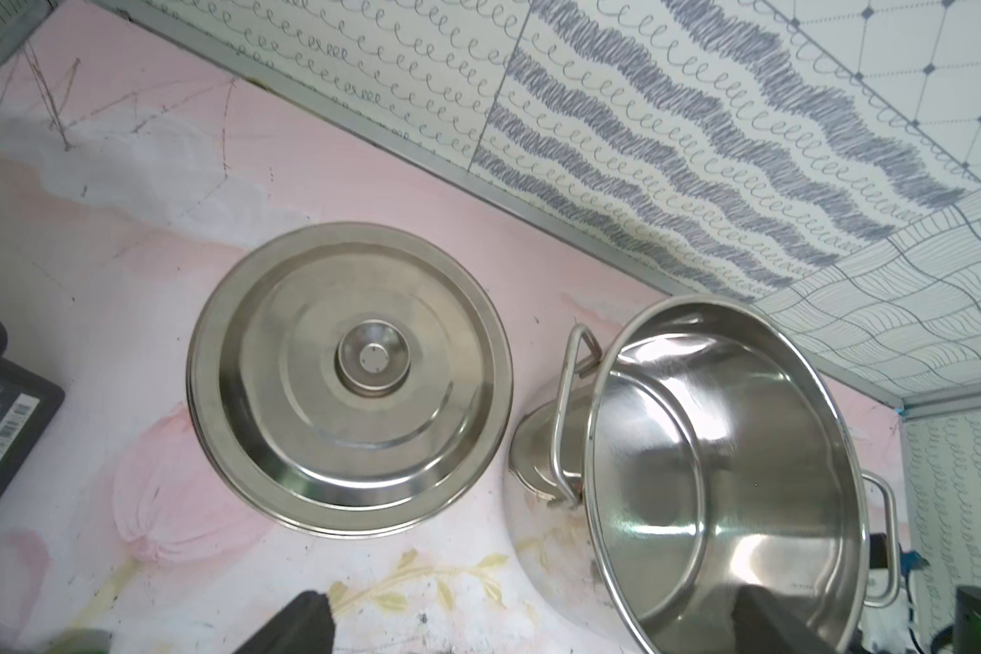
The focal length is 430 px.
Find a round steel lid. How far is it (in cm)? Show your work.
Position in the image: (350, 381)
Edges: (349, 223), (349, 535)
Size in the image = 535 − 223 = 312 px
Real size ≈ 26.4 cm
Depth = focal length × real size ÷ size in the image = 430 × 26.4 ÷ 312 = 36.4 cm
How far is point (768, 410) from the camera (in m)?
0.405
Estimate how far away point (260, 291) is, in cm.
36.1
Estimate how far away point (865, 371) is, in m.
0.689
